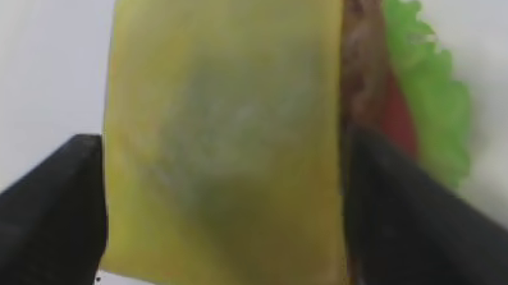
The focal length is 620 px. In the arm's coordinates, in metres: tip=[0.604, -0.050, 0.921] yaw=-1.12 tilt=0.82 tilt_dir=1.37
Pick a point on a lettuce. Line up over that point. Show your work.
Lettuce: pixel (442, 99)
Where the gripper would land: (318, 168)
Offset right in the image ≈ 0.021 m
Offset up in the image ≈ 0.018 m
Image right, in the arm's axes = (cos(yaw), sin(yaw)) = (cos(-1.12), sin(-1.12)) = (0.436, -0.900)
Image up, in the arm's axes = (-sin(yaw), cos(yaw)) = (0.900, 0.436)
Move = offset right * image right + offset up * image up = 0.021 * (0.436, -0.900) + 0.018 * (0.900, 0.436) = (0.025, -0.011) m
Goal = tip + move = (0.604, -0.050) + (0.025, -0.011) = (0.629, -0.061) m
Distance to move = sqrt(0.025^2 + (-0.011)^2) = 0.027 m
Already lined up (within 0.02 m)? 0.027 >= 0.02, so no
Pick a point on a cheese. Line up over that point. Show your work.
Cheese: pixel (224, 137)
Where the gripper would land: (318, 168)
Offset right in the image ≈ -0.028 m
Offset up in the image ≈ 0.007 m
Image right, in the arm's axes = (cos(yaw), sin(yaw)) = (cos(-1.12), sin(-1.12)) = (0.436, -0.900)
Image up, in the arm's axes = (-sin(yaw), cos(yaw)) = (0.900, 0.436)
Move = offset right * image right + offset up * image up = -0.028 * (0.436, -0.900) + 0.007 * (0.900, 0.436) = (-0.006, 0.028) m
Goal = tip + move = (0.604, -0.050) + (-0.006, 0.028) = (0.598, -0.022) m
Distance to move = sqrt((-0.006)^2 + 0.028^2) = 0.029 m
Already lined up (within 0.02 m)? 0.029 >= 0.02, so no
